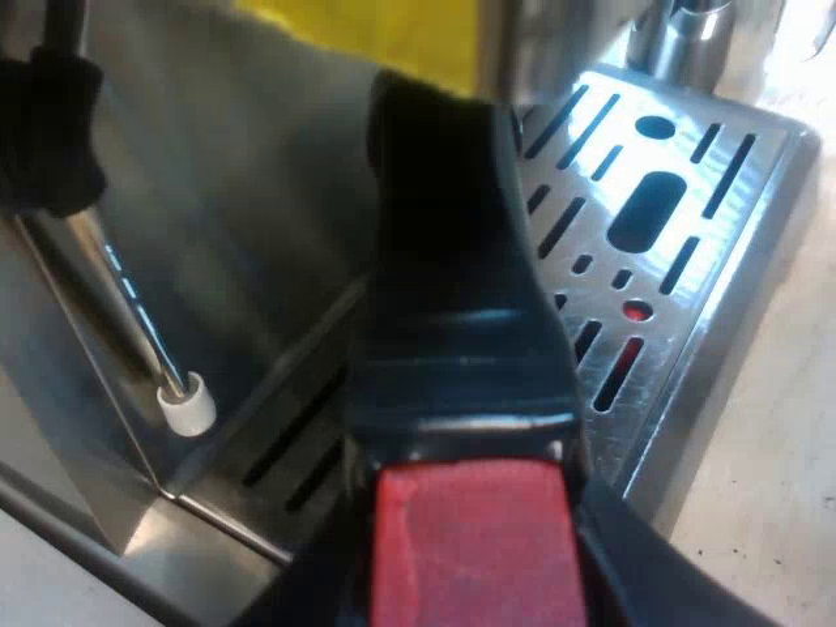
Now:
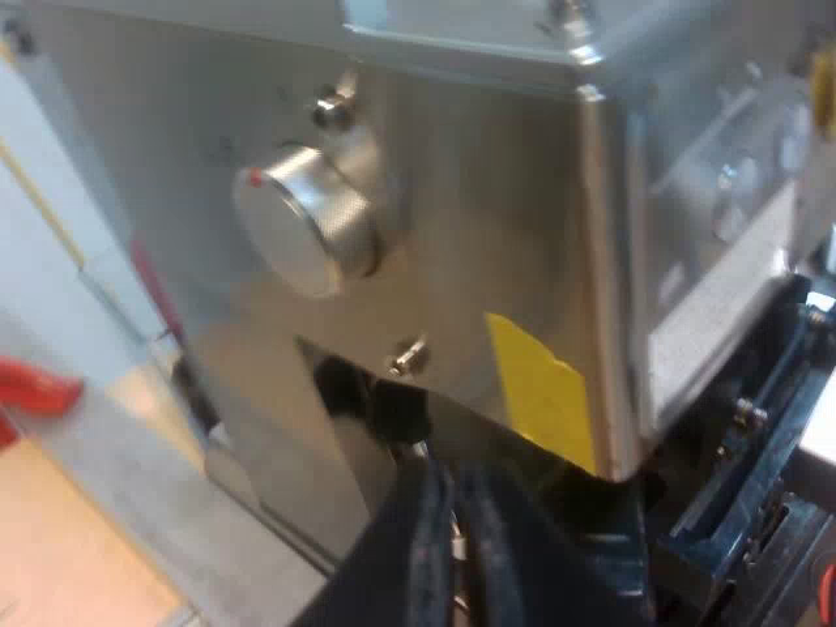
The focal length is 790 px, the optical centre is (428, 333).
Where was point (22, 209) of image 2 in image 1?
out of view
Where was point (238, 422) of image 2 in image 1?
out of view
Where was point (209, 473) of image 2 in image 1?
out of view
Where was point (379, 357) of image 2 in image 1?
out of view
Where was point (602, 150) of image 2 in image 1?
out of view
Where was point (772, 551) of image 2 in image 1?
[623, 409]
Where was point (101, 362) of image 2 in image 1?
out of view
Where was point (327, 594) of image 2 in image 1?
on the gripper
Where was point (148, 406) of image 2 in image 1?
out of view
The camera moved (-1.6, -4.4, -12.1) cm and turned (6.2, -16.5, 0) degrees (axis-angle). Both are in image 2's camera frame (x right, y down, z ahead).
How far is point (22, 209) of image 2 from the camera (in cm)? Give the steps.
In image 1: out of view, so can't triangulate
Depth by eye ≈ 69.8 cm
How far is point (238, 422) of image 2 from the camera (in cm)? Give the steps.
In image 1: out of view, so can't triangulate
Depth by eye ≈ 36.4 cm
